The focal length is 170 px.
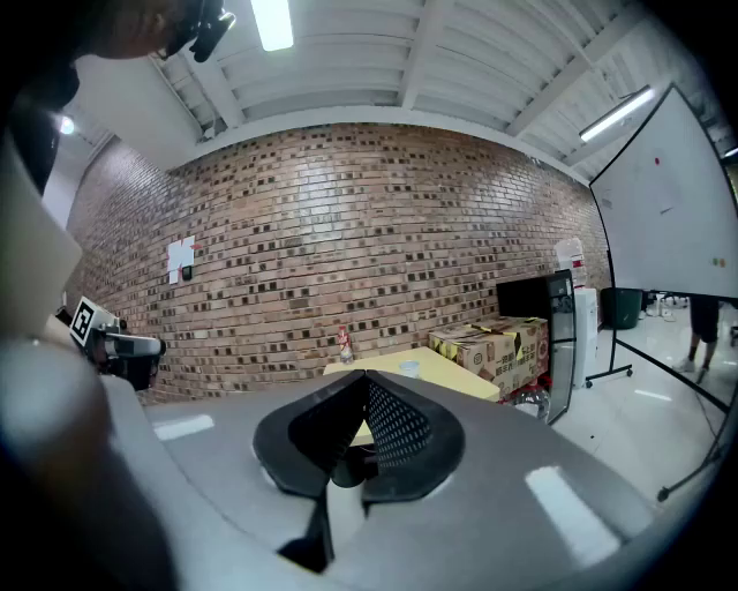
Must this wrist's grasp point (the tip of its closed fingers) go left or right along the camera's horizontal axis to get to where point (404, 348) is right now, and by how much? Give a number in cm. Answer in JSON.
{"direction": "right", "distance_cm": 20.7}

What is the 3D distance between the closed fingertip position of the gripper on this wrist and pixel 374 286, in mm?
833

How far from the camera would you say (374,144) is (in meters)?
0.99

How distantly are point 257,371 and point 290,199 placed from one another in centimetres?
101.5

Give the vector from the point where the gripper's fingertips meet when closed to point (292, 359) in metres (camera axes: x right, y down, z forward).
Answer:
(-0.408, 0.326, 0.760)

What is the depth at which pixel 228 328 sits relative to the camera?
83.3 cm

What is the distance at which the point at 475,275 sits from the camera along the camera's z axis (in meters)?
1.01

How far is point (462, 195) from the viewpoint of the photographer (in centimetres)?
103.7

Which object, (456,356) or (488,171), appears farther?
(488,171)

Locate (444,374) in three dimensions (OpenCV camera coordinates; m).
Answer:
(0.280, 0.311, 0.574)

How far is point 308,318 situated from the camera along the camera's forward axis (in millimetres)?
889

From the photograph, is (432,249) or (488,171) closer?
(432,249)

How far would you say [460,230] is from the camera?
101.7 cm

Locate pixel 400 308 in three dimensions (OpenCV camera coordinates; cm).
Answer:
(17.8, 10.3, 94.5)

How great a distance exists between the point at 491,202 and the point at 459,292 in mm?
776

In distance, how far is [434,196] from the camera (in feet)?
3.31

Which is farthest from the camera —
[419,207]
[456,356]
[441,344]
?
[419,207]

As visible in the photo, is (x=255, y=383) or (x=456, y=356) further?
(x=255, y=383)

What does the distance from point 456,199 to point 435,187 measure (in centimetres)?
16.4

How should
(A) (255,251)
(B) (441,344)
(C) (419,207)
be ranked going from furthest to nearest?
(C) (419,207), (A) (255,251), (B) (441,344)

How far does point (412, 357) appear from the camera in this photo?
2.681 feet

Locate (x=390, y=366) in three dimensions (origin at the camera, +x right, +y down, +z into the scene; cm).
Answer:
(9.9, 34.8, 75.1)

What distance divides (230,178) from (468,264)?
1692mm

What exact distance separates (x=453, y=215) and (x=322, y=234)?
83.7 centimetres

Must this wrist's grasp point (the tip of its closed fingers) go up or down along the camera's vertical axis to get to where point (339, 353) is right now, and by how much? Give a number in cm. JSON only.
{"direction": "down", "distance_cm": 29.0}

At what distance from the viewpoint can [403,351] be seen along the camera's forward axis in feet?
3.04

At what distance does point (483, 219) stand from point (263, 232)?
1433 mm
